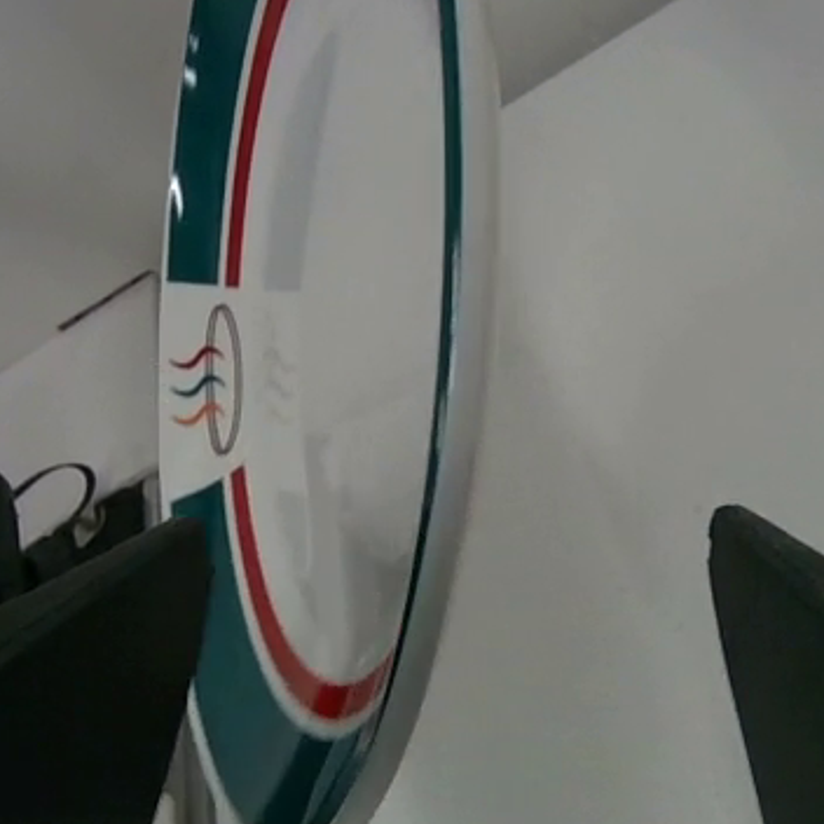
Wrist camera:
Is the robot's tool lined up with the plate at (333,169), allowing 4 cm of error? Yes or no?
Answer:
yes
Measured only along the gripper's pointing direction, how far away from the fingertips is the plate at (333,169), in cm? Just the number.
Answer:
8.1
